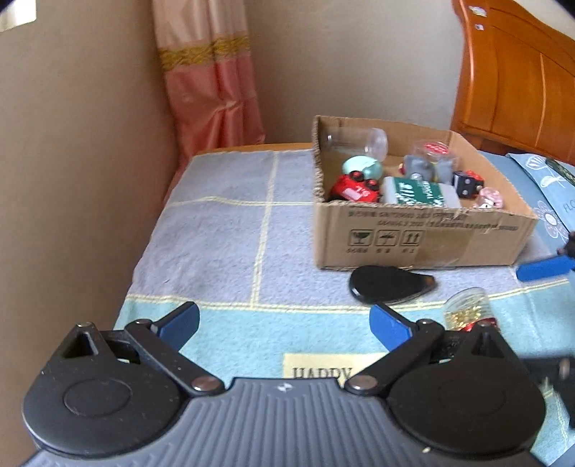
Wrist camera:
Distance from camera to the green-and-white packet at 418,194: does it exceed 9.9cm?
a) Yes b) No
a
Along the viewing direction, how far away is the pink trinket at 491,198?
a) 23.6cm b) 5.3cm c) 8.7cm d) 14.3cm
a
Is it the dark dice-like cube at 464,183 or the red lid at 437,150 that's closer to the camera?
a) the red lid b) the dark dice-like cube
b
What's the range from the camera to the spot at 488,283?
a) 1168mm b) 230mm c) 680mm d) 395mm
b
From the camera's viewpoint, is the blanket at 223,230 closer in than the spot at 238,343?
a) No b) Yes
a
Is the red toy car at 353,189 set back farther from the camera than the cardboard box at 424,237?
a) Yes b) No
a
